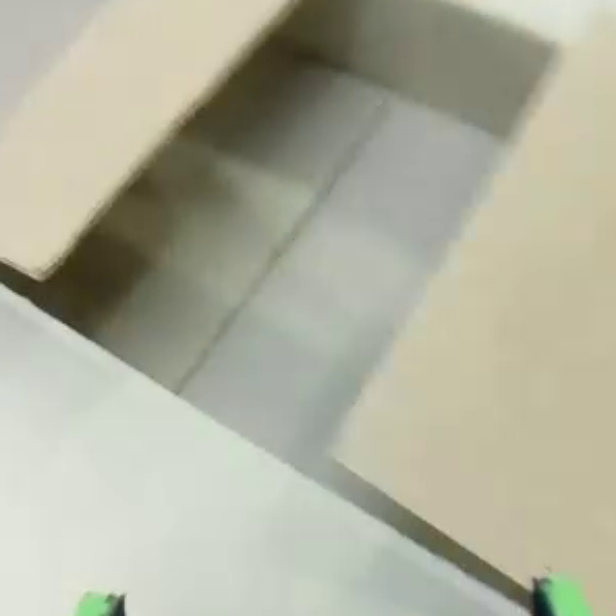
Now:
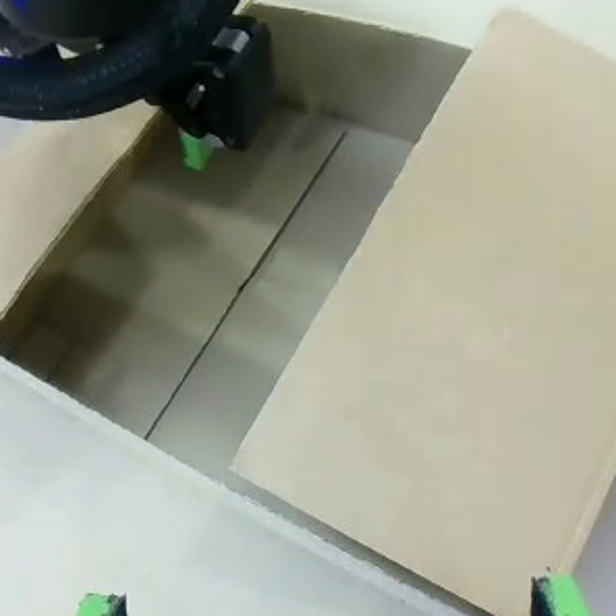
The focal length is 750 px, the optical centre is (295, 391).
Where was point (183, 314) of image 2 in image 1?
[209, 273]
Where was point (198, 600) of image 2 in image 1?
[262, 591]
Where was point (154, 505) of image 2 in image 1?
[212, 483]
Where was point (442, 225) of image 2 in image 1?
[550, 215]
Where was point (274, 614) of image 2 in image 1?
[348, 610]
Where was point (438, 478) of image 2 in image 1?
[539, 477]
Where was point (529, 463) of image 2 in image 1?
out of view
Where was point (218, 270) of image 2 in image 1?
[250, 230]
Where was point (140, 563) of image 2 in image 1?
[195, 547]
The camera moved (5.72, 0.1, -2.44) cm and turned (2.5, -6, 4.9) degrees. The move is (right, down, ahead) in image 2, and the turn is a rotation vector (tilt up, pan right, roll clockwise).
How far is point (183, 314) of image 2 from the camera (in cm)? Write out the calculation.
Same point in image 1: (209, 273)
Lens distortion: small
Corrected for the turn = (209, 273) rotated by (-2.5, 6, -4.9) degrees = (280, 311)
Disparity in x = 280 - 183 = 97 px
Pixels from centre = 280 - 295 = -15 px
Depth = (focal length * move right - pixels from centre * move ahead) / disparity = (750 * 5.72 - (-15) * (-2.44)) / 97 = (4290 - 36.6) / 97 = 4253.4 / 97 = 43.8 cm
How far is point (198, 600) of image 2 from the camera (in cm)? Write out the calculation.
Same point in image 1: (262, 591)
Lens distortion: too large to triangulate
Estimated depth ≈ 27.0 cm
